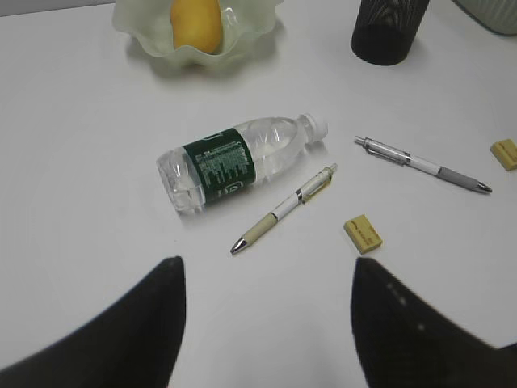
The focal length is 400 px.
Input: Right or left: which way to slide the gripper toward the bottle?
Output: left
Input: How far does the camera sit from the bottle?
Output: 36.9 centimetres
